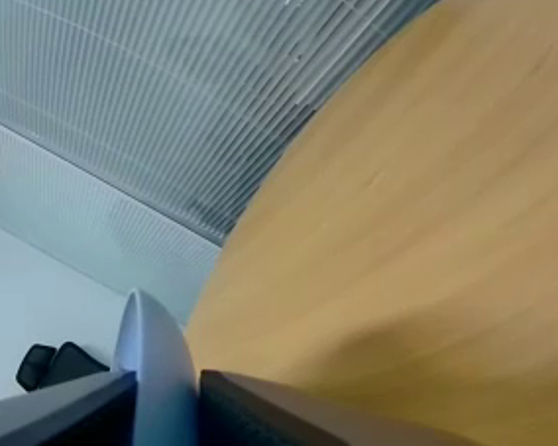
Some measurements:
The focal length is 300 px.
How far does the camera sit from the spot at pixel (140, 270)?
151.1 cm

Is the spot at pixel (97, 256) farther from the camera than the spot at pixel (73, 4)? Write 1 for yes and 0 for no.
1

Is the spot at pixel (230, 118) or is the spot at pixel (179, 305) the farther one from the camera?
the spot at pixel (179, 305)

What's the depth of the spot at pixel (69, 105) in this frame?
76.0 cm

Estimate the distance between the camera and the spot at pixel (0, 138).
85.8 cm

